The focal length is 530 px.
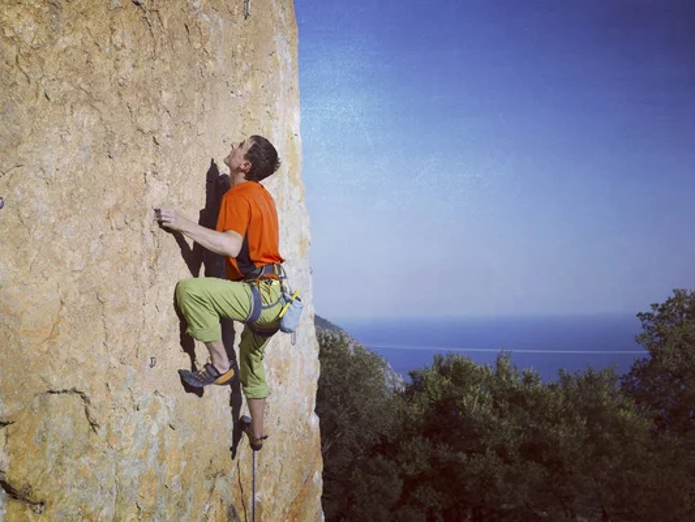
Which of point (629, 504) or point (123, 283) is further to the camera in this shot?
point (629, 504)

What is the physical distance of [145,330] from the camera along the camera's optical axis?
4.08 metres

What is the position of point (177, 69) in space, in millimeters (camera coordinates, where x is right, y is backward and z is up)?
(-1428, -4513, 1610)

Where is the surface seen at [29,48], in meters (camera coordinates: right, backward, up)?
(-1.96, -3.31, 1.31)

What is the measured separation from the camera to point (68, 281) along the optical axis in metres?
3.54

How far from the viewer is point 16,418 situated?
3193 mm

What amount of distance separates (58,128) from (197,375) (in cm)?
219

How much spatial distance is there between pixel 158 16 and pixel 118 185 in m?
1.46

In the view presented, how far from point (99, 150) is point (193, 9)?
177 cm

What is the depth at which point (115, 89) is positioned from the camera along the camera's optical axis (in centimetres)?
389

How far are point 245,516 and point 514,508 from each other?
18612 mm

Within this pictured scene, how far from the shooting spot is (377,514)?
22.3 metres

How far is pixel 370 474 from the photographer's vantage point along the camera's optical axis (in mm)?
24022

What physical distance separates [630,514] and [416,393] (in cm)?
1008

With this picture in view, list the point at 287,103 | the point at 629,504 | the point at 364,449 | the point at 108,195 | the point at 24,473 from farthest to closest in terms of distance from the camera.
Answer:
1. the point at 364,449
2. the point at 629,504
3. the point at 287,103
4. the point at 108,195
5. the point at 24,473

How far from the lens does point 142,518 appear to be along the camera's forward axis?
4033 mm

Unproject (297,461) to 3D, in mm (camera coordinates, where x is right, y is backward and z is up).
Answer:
(-671, -7240, -2713)

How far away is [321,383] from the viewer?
26.8 m

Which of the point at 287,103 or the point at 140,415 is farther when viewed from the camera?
the point at 287,103

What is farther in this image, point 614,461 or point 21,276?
point 614,461

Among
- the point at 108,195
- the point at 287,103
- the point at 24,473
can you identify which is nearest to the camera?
the point at 24,473

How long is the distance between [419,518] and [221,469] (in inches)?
752

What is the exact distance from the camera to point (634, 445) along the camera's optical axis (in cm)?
1998
